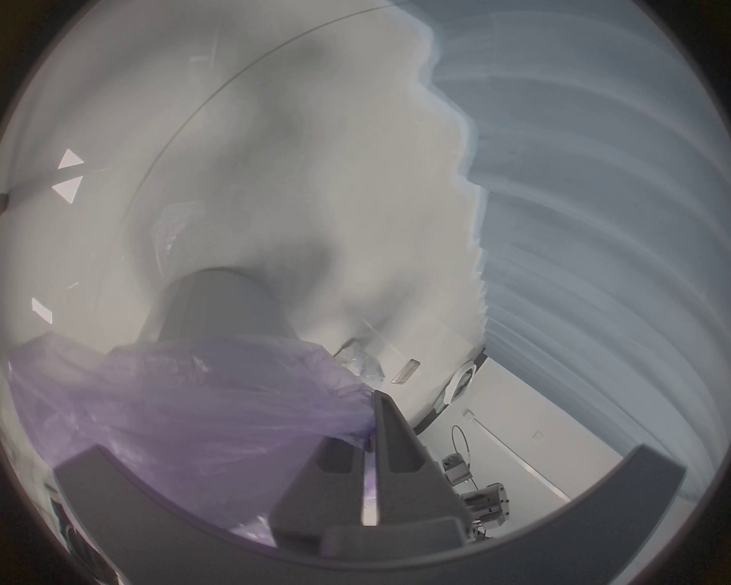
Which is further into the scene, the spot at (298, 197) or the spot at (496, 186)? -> spot at (496, 186)
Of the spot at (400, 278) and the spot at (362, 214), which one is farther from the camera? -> spot at (400, 278)
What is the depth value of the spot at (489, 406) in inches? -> 61.0
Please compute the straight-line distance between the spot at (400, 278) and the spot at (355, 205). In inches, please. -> 7.7
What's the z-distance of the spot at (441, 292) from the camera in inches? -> 22.5
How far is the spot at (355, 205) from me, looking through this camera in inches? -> 10.9
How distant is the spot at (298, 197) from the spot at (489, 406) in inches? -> 87.3
